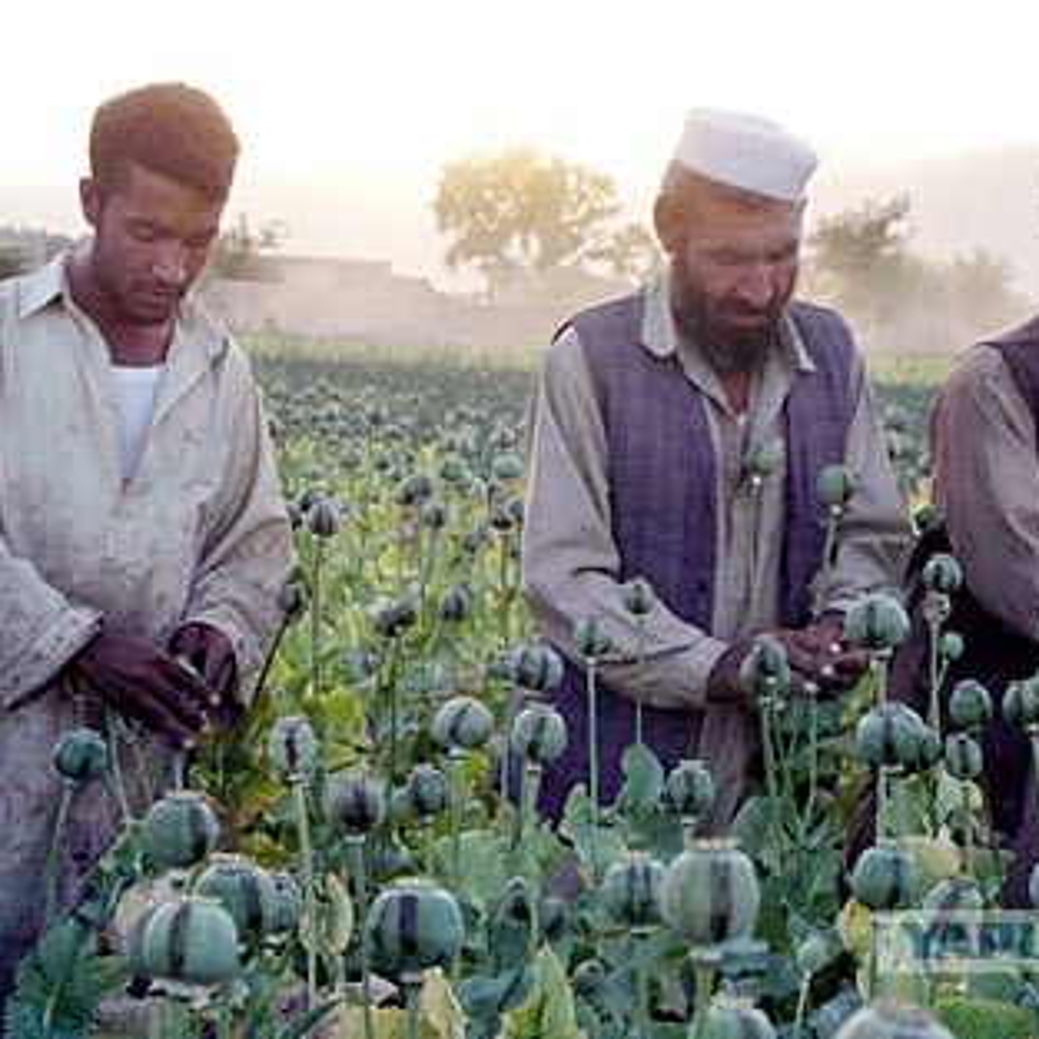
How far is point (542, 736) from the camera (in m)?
2.15
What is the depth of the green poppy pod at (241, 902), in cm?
155.2
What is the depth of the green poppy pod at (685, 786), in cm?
223.6
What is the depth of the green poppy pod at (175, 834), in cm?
158.7
